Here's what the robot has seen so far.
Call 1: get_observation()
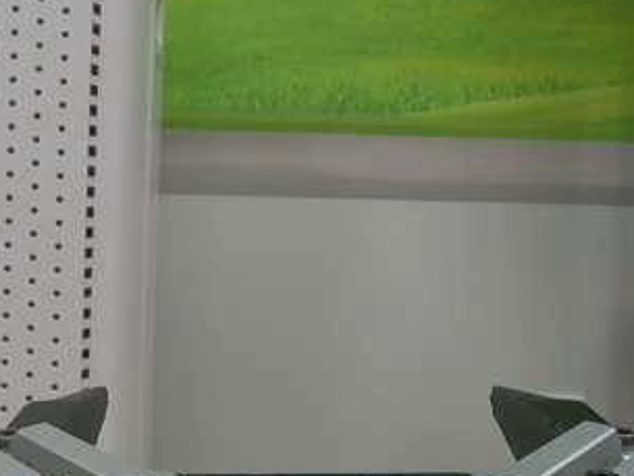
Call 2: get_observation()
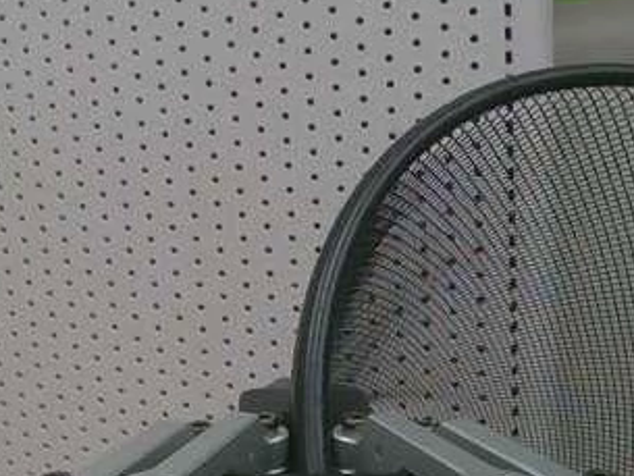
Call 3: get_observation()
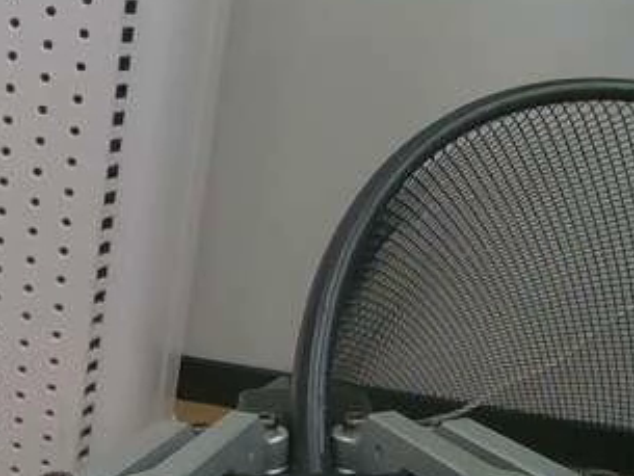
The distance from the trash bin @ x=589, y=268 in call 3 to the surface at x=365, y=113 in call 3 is 32 centimetres.
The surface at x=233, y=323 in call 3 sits 100 centimetres from the camera.
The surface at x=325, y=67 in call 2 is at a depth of 51 centimetres.
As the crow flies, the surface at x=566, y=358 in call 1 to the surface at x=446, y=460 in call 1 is 21 centimetres.
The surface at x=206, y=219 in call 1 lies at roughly 107 centimetres from the camera.
